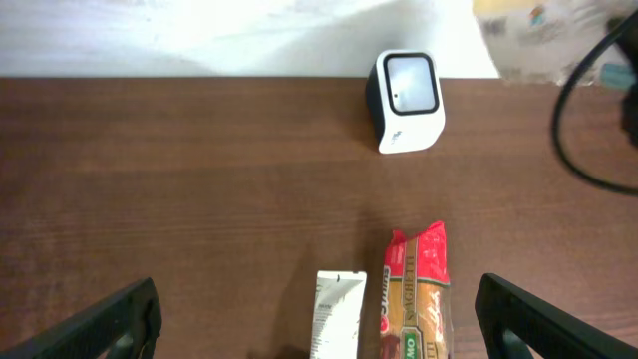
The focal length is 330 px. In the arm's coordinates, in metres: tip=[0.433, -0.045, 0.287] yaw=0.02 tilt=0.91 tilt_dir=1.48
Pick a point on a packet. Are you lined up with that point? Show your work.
Packet: pixel (415, 300)
Where the gripper would land if it went straight down: (280, 325)
Error right in the image ≈ 0.141 m
Error up in the image ≈ 0.024 m
Image right, in the arm's axes = (cos(yaw), sin(yaw)) = (cos(0.02), sin(0.02)) = (1.000, 0.020)
Image up, in the arm's axes = (-sin(yaw), cos(yaw)) = (-0.020, 1.000)
Move = error right × image right + error up × image up = 0.141 × (1.000, 0.020) + 0.024 × (-0.020, 1.000) = (0.141, 0.027) m
Target = tip + move = (0.433, -0.045) + (0.141, 0.027) = (0.574, -0.018) m
Distance to move = √(0.141² + 0.027²) = 0.144 m
Lined up (within 0.02 m)? 0.144 ≥ 0.02, so no
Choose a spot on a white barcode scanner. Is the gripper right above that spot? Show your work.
White barcode scanner: pixel (404, 100)
Where the gripper would land if it went straight down: (280, 325)
Error right in the image ≈ 0.148 m
Error up in the image ≈ 0.281 m
Image right, in the arm's axes = (cos(yaw), sin(yaw)) = (cos(0.02), sin(0.02)) = (1.000, 0.020)
Image up, in the arm's axes = (-sin(yaw), cos(yaw)) = (-0.020, 1.000)
Move = error right × image right + error up × image up = 0.148 × (1.000, 0.020) + 0.281 × (-0.020, 1.000) = (0.142, 0.284) m
Target = tip + move = (0.433, -0.045) + (0.142, 0.284) = (0.575, 0.239) m
Distance to move = √(0.142² + 0.284²) = 0.318 m
Lined up (within 0.02 m)? 0.318 ≥ 0.02, so no
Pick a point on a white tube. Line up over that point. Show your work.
White tube: pixel (340, 284)
Where the gripper would land if it went straight down: (280, 325)
Error right in the image ≈ 0.059 m
Error up in the image ≈ 0.039 m
Image right, in the arm's axes = (cos(yaw), sin(yaw)) = (cos(0.02), sin(0.02)) = (1.000, 0.020)
Image up, in the arm's axes = (-sin(yaw), cos(yaw)) = (-0.020, 1.000)
Move = error right × image right + error up × image up = 0.059 × (1.000, 0.020) + 0.039 × (-0.020, 1.000) = (0.058, 0.040) m
Target = tip + move = (0.433, -0.045) + (0.058, 0.040) = (0.491, -0.005) m
Distance to move = √(0.058² + 0.040²) = 0.070 m
Already lined up (within 0.02 m)? 0.070 ≥ 0.02, so no
